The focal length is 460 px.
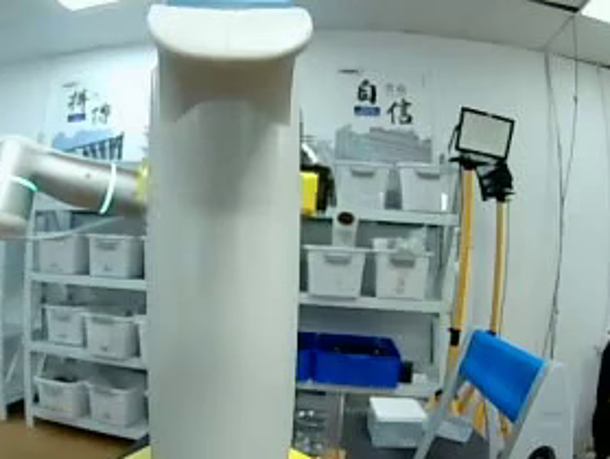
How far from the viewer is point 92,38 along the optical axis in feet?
9.47

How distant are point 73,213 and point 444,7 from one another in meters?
2.71

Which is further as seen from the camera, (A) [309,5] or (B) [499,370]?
(A) [309,5]

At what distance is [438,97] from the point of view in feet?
9.11

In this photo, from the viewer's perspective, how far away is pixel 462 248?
2.04 meters

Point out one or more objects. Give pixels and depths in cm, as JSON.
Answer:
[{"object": "pipette", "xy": [224, 320], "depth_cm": 9.8}]

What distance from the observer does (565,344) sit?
8.457 feet

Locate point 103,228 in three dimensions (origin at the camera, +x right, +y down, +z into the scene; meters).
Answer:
(-1.294, -0.026, 2.794)

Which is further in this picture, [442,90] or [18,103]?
[18,103]

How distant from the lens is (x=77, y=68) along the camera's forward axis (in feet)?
9.83

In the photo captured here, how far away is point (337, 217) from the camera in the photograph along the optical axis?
2075 mm

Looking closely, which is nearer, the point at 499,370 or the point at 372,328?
the point at 499,370

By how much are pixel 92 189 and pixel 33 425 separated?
90.39 inches

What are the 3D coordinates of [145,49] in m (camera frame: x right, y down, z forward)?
(-1.069, -1.307, 2.959)

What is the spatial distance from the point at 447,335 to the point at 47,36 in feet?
10.93

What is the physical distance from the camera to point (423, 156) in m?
2.73

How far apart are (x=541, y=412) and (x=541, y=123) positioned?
2.85 metres

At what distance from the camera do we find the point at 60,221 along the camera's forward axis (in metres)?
2.76
